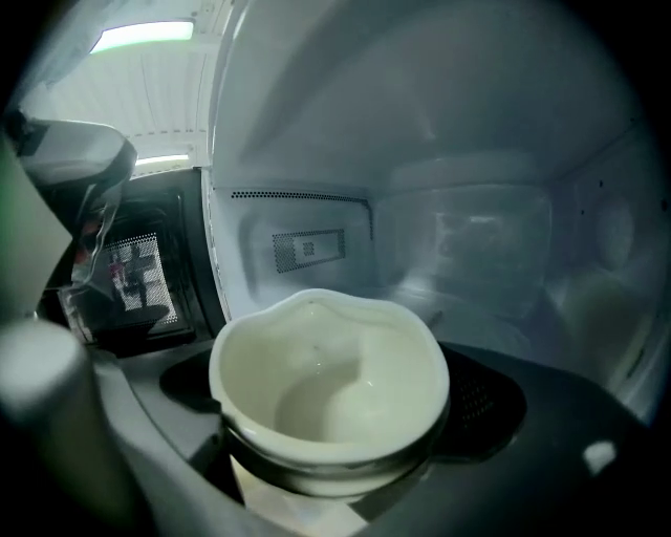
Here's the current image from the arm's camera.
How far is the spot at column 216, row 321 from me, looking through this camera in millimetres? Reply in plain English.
155 millimeters or so.

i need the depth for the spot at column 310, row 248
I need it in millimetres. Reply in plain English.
Close to 246 millimeters.

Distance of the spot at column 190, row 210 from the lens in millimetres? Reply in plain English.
The depth is 126 millimeters.

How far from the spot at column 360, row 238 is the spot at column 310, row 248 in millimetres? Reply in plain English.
101 millimeters

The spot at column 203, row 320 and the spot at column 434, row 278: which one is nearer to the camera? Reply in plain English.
Closer: the spot at column 203, row 320

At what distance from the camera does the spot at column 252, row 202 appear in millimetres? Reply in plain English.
Estimated at 157 millimeters.

